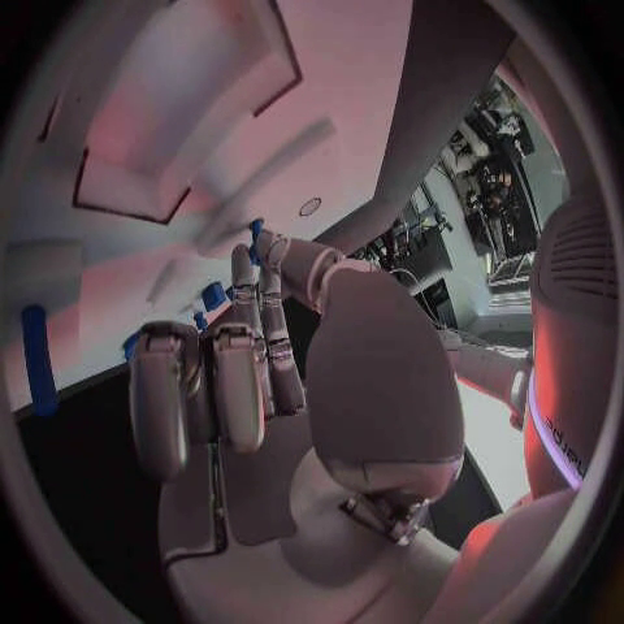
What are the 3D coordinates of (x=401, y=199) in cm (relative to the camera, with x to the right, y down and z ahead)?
(19.3, -18.6, 30.4)

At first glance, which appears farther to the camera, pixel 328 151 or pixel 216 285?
pixel 216 285

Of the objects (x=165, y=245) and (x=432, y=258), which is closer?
(x=165, y=245)

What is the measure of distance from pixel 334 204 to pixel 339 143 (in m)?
0.081

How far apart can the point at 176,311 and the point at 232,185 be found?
5.76 inches

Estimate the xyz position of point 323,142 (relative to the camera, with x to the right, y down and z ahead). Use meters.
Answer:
(0.010, -0.084, 0.089)

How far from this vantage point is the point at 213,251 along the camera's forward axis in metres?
0.121

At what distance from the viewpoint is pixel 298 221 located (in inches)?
6.42

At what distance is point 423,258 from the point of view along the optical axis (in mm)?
1273

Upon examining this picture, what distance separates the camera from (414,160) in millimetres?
171

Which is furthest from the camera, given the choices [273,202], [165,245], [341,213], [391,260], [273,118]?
[391,260]

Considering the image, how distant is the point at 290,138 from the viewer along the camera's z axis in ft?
0.245

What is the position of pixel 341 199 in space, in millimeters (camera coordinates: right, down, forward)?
(37, -99, 176)

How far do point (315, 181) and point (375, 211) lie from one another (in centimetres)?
22.0

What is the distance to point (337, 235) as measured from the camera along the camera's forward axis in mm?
308

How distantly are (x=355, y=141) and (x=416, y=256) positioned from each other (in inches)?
60.10

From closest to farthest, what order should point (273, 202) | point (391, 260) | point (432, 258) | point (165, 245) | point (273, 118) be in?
point (273, 118), point (165, 245), point (273, 202), point (391, 260), point (432, 258)

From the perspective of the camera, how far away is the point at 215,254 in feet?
0.412

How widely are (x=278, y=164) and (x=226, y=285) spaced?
133 mm

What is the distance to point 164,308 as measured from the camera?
0.142 metres

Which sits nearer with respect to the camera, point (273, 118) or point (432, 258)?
point (273, 118)

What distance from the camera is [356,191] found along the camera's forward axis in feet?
0.588

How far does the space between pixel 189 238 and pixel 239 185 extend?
4.4cm
